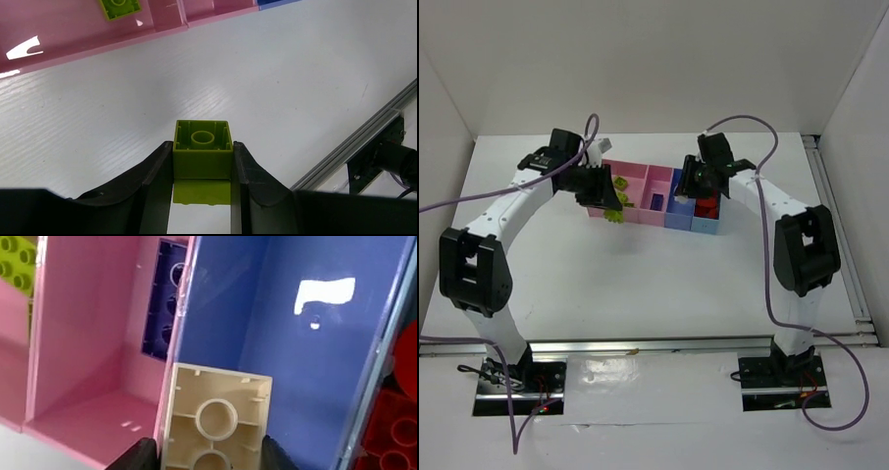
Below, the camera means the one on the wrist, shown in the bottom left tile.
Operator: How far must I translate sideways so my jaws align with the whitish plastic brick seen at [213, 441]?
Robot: Probably 0.2 centimeters right.
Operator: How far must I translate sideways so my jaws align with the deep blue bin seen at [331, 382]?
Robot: Probably 5.8 centimeters right.
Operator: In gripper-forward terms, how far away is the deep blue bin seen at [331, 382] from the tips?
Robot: I'd say 6.9 centimeters.
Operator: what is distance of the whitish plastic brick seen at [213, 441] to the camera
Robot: About 14.0 centimeters.
